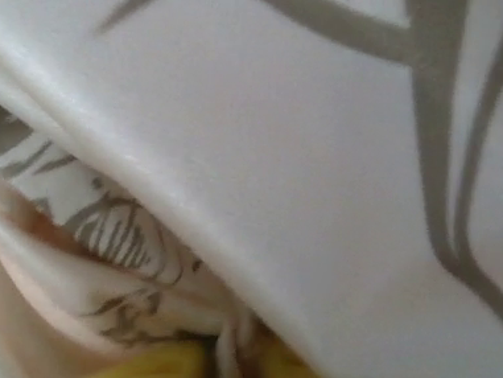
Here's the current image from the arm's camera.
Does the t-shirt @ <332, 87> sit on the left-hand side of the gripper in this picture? No.
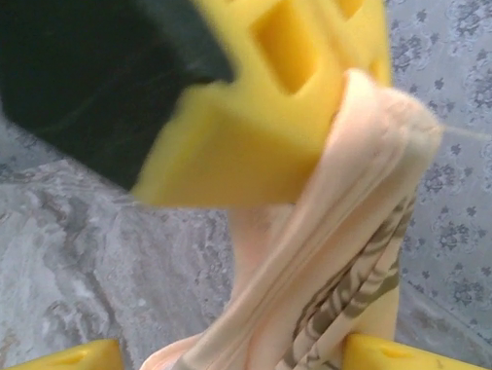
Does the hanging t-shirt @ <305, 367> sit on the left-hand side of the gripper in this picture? No.
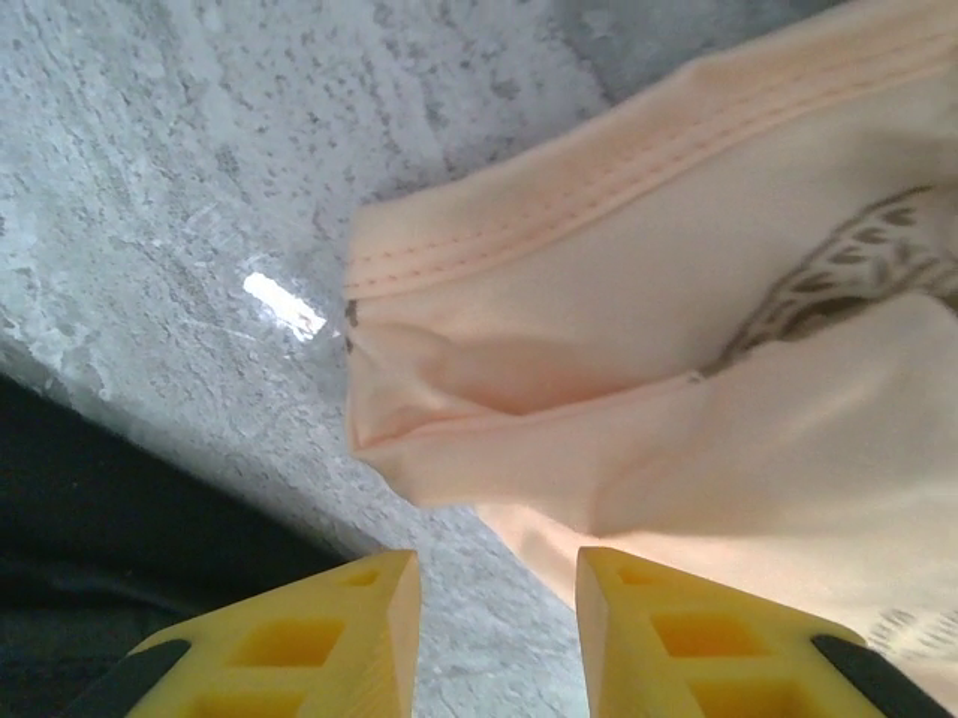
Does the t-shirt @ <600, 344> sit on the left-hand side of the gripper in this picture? No.
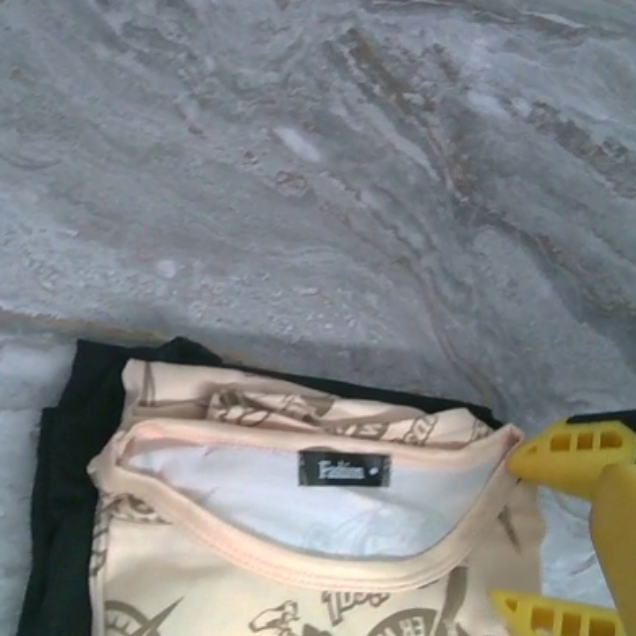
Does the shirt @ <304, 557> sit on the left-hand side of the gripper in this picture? No.
